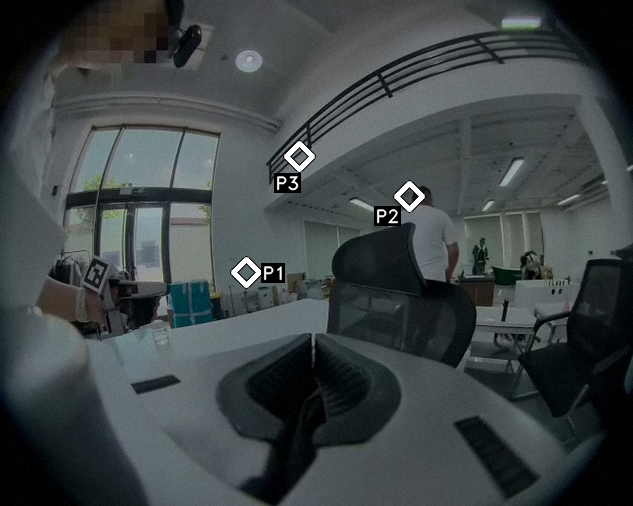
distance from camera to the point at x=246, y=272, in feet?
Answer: about 10.0 ft
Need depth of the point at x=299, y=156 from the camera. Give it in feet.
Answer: about 8.1 ft
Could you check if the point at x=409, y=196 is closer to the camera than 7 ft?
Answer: nope
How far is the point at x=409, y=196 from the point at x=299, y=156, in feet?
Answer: about 9.3 ft
